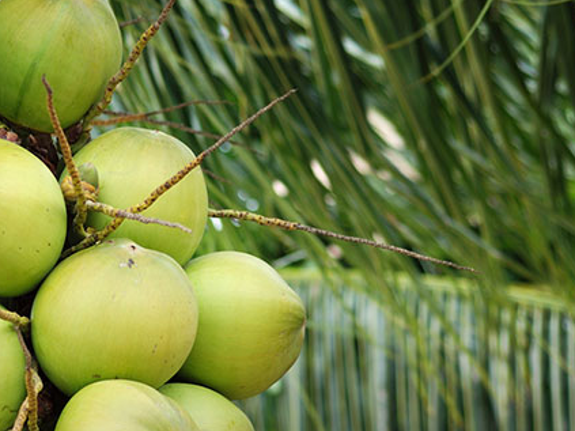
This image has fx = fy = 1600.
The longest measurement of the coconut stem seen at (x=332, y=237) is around 1.2 feet.
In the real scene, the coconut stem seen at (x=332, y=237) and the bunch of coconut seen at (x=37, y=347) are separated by 1.4 feet, point to point.
